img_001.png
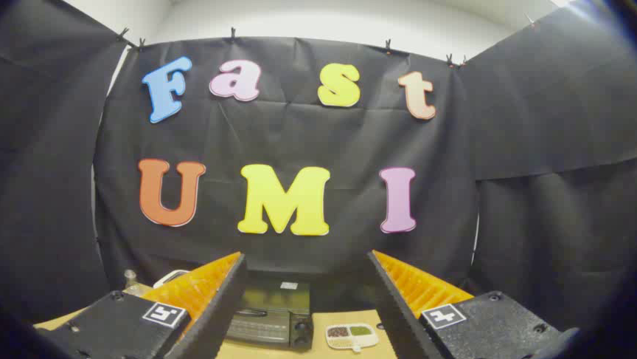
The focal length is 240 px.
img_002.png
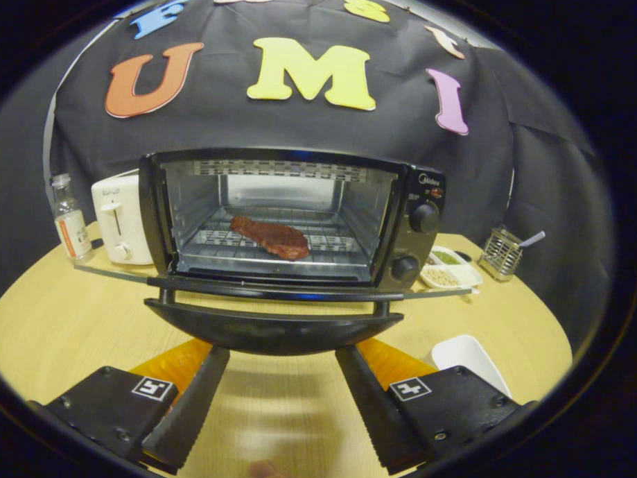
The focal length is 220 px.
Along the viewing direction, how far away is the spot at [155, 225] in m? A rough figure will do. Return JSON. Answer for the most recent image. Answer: {"answer_m": 0.21}
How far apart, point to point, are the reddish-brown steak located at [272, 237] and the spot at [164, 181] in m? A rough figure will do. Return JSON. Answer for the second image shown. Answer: {"answer_m": 0.16}
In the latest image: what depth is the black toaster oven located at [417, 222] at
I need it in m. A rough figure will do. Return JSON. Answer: {"answer_m": 0.23}
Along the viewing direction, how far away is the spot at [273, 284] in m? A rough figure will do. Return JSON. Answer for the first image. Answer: {"answer_m": 0.85}
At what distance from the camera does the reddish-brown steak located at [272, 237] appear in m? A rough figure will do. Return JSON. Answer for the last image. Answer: {"answer_m": 0.28}
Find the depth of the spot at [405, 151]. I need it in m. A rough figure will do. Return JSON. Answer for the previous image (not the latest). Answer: {"answer_m": 0.94}
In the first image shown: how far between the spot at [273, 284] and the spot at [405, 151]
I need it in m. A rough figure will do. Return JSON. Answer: {"answer_m": 0.81}
